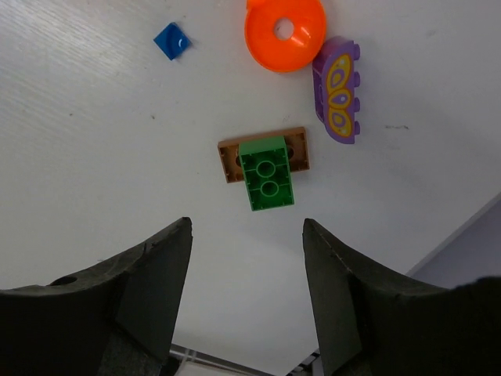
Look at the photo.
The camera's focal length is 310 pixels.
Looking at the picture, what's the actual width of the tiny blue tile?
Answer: 0.017 metres
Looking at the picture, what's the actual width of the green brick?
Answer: 0.032 metres
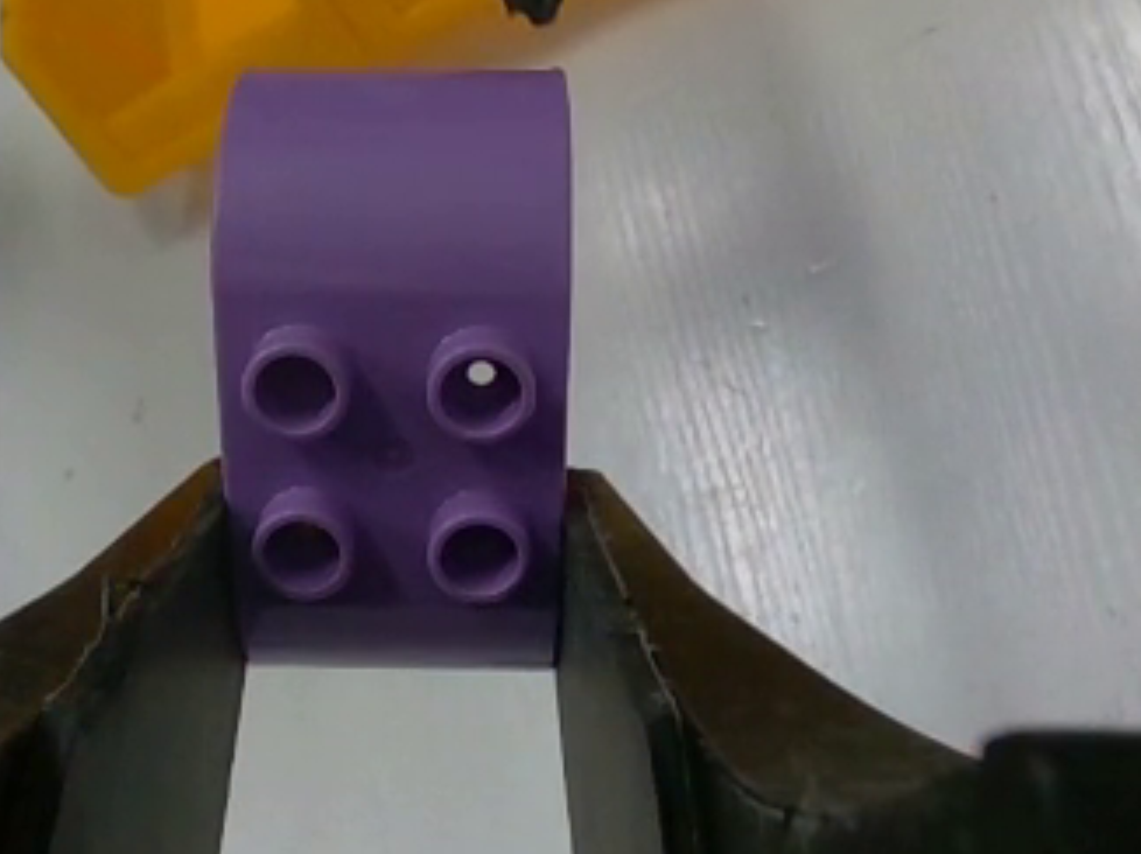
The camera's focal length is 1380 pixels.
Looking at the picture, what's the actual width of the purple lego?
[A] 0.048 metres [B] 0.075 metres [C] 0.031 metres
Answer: C
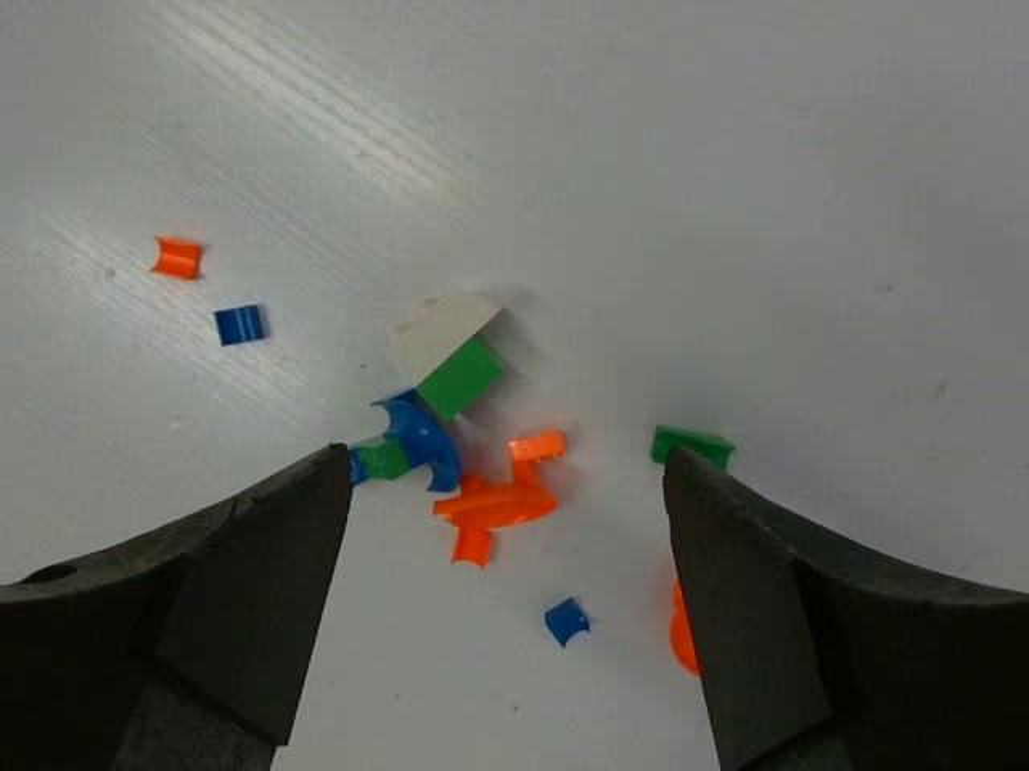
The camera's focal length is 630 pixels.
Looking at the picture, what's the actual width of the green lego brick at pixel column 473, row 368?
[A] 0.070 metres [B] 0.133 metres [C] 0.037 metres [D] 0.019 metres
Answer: D
